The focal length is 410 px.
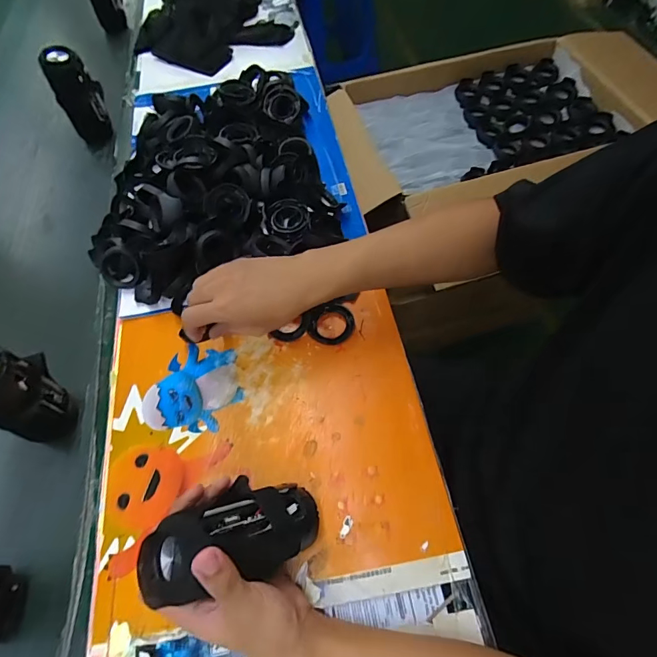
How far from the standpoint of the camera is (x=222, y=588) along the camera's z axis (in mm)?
323

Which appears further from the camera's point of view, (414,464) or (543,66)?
(543,66)

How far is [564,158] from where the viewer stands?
0.782 m

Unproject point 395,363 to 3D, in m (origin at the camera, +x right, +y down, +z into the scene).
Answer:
(0.083, 0.044, 0.515)

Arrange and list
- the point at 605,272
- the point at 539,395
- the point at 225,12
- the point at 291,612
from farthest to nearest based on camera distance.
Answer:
the point at 225,12
the point at 539,395
the point at 605,272
the point at 291,612

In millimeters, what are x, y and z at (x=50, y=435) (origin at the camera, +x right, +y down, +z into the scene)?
(-339, 130, 506)

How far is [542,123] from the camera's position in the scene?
0.898 m

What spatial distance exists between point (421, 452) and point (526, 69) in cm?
98.2

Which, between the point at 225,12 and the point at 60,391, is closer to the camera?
the point at 60,391

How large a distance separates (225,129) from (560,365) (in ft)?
2.031

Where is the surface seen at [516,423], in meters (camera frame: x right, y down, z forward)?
(0.215, 0.108, 0.472)

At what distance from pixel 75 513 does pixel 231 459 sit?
242 mm

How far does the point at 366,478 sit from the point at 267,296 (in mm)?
225

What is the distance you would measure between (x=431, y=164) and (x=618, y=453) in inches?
25.95

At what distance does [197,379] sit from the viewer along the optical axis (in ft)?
1.727

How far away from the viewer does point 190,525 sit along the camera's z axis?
0.328 m

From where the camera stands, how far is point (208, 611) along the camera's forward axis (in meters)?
0.320

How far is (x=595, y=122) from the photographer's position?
877 mm

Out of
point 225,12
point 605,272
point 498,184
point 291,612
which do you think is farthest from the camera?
point 225,12

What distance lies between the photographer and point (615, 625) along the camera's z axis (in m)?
0.338

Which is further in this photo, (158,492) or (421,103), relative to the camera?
(421,103)

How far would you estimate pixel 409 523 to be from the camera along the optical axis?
16.92 inches

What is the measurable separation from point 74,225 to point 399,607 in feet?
2.638
